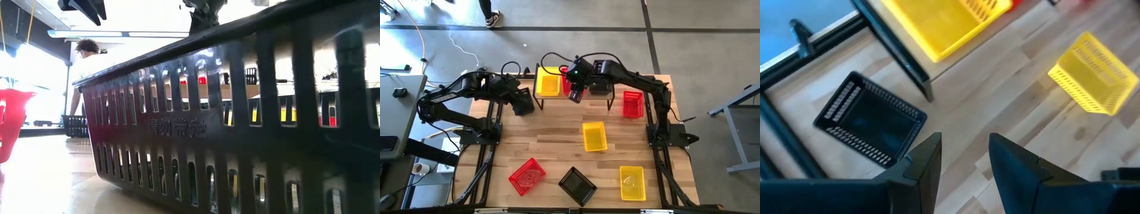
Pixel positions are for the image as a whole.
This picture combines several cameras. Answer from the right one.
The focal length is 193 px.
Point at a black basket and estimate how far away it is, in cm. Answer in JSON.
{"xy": [870, 125], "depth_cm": 37.1}
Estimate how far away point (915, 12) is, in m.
0.321
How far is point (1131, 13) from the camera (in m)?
0.506
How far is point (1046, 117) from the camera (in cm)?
42.2
